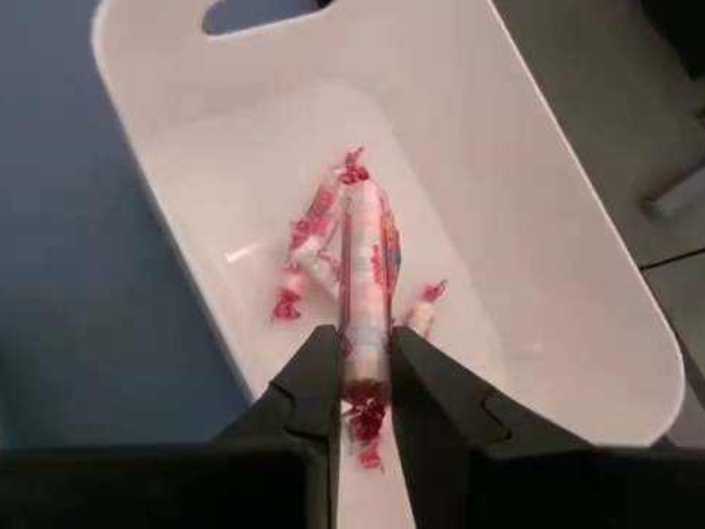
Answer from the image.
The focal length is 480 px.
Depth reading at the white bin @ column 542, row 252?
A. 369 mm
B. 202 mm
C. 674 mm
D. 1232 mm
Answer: B
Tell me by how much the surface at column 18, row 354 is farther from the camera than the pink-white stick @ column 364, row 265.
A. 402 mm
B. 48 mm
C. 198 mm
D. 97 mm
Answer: B
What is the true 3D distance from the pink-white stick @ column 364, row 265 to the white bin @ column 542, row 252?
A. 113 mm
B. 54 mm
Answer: A
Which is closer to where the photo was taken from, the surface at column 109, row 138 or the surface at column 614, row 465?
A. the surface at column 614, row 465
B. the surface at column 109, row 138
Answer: A
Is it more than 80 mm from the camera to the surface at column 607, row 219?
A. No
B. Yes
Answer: B
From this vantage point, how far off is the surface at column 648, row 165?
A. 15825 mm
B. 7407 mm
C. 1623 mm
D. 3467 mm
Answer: C
